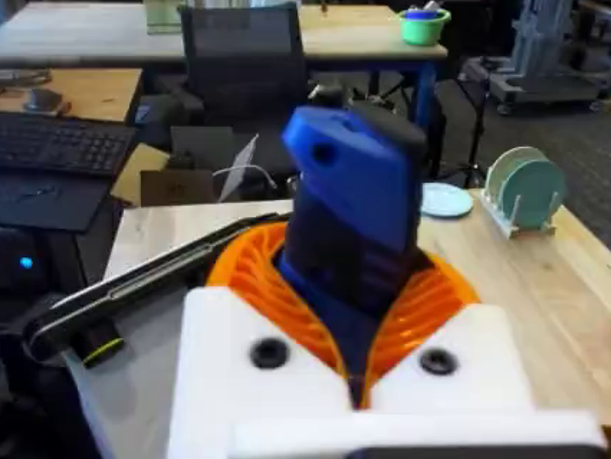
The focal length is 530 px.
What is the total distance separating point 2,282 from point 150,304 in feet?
4.691

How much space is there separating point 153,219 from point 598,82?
4.126 metres

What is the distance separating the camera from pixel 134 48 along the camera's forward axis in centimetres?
215.7

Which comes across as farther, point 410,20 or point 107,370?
point 410,20

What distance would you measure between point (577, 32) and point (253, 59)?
3253 mm

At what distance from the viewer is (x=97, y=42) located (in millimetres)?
2195

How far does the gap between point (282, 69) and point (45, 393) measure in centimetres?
199.4

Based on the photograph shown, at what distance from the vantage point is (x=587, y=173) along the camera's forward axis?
300.1 cm

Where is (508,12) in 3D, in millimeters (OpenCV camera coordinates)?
(1629, -1749, 4062)

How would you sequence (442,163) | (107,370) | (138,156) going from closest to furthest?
(107,370), (138,156), (442,163)

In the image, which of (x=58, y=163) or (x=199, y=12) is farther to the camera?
(x=199, y=12)

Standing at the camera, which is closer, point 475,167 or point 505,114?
point 475,167

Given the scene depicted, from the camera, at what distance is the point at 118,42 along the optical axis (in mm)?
2207

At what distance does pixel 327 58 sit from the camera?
2.202 m

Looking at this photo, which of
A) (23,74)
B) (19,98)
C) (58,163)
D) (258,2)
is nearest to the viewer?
(58,163)

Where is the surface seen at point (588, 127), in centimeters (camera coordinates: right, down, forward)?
(203.4, -73.4, 360.6)

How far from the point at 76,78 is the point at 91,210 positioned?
1.062m

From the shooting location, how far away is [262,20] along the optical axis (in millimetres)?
2101

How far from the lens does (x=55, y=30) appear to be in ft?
7.647

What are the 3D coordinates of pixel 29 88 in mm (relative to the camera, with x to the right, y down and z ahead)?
(-838, -432, 1666)

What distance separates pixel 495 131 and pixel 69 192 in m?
3.156

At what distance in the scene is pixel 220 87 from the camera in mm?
2063

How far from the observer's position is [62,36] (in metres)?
2.266
